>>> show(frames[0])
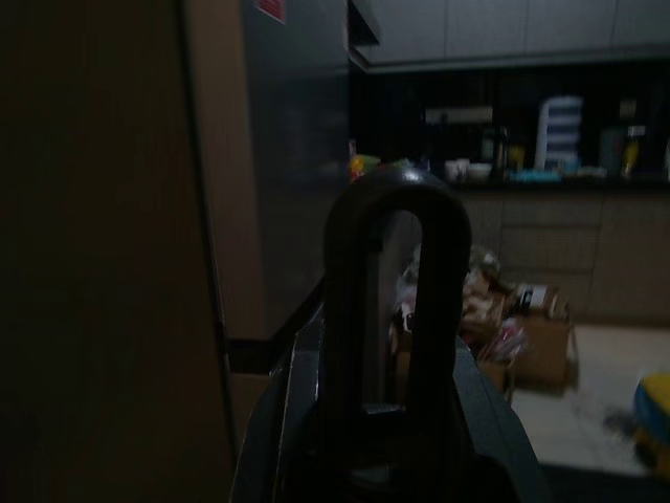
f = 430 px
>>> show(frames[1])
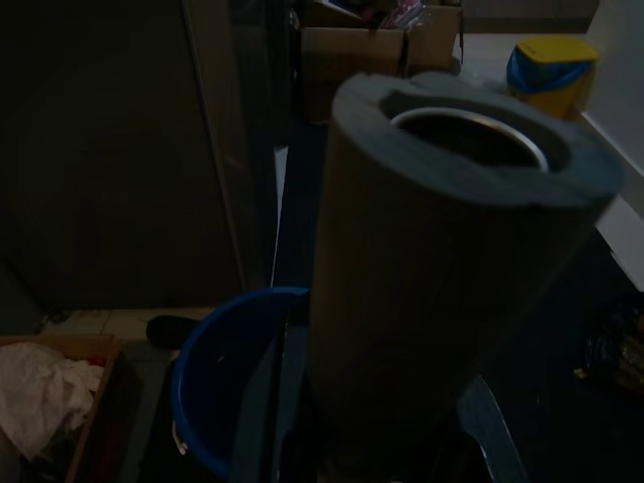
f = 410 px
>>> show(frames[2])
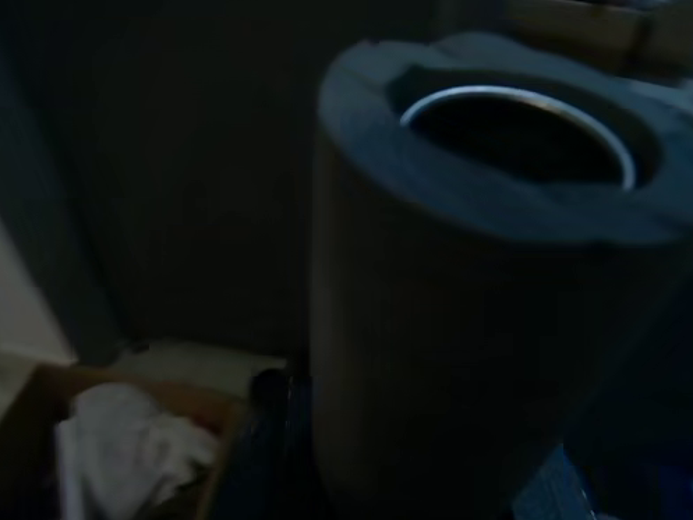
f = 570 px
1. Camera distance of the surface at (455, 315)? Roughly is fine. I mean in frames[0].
Roughly 7 centimetres
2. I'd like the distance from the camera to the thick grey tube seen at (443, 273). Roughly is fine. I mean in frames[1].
Roughly 5 centimetres
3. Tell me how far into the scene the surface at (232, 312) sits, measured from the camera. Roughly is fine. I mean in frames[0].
Roughly 43 centimetres
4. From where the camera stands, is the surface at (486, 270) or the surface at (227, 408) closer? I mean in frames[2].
The surface at (486, 270)
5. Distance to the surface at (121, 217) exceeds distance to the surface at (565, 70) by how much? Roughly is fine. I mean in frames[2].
Roughly 78 centimetres
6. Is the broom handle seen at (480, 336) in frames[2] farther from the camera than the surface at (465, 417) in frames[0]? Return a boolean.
False
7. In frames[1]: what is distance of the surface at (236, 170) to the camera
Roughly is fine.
Roughly 68 centimetres
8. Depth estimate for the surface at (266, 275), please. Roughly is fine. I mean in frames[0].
Roughly 42 centimetres
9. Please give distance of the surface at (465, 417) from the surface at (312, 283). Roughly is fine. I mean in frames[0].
Roughly 51 centimetres
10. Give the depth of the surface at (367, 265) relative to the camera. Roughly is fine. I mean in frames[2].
Roughly 4 centimetres
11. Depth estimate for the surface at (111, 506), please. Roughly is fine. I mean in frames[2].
Roughly 77 centimetres
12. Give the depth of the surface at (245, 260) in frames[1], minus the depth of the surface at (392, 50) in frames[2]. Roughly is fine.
77 centimetres
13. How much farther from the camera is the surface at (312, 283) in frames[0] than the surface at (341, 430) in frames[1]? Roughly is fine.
51 centimetres
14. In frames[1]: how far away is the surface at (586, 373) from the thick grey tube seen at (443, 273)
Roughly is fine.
Roughly 98 centimetres
